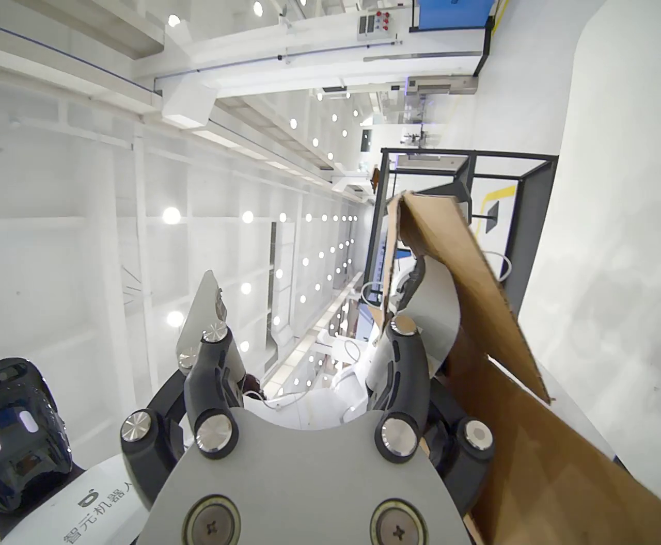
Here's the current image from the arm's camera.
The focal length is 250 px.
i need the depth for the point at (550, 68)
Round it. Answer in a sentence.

From where the picture was taken, the point at (550, 68) is about 1.6 meters away.

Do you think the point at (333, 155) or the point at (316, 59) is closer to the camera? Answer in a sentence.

Between the point at (316, 59) and the point at (333, 155), the nearer to the camera turns out to be the point at (316, 59).

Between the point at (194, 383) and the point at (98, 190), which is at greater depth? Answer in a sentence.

Between the point at (194, 383) and the point at (98, 190), the object deeper in the scene is the point at (98, 190).

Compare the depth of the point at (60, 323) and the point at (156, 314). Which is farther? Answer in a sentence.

When the point at (60, 323) and the point at (156, 314) are compared by camera distance, the farther is the point at (156, 314).

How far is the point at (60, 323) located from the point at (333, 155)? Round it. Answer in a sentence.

The point at (60, 323) and the point at (333, 155) sit about 5.8 meters from each other.

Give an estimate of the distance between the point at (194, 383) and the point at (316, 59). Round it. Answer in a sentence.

distance from the point at (194, 383) to the point at (316, 59) is roughly 3.7 meters

